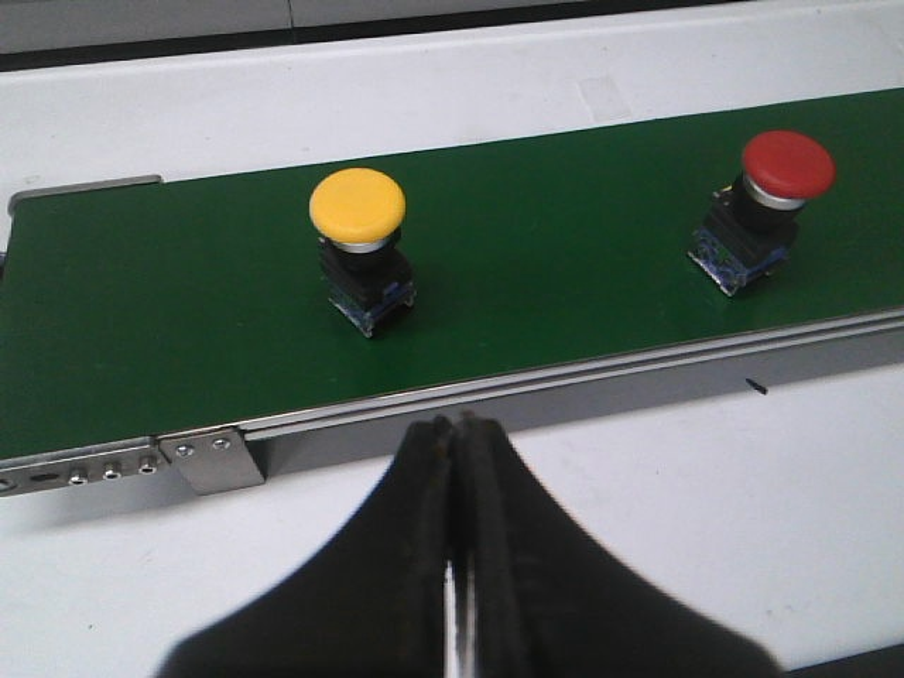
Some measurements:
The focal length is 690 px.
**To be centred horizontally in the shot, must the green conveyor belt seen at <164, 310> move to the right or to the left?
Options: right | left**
right

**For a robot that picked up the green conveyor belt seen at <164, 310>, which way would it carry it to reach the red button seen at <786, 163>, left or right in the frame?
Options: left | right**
right

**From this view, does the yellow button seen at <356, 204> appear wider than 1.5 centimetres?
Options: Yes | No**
Yes

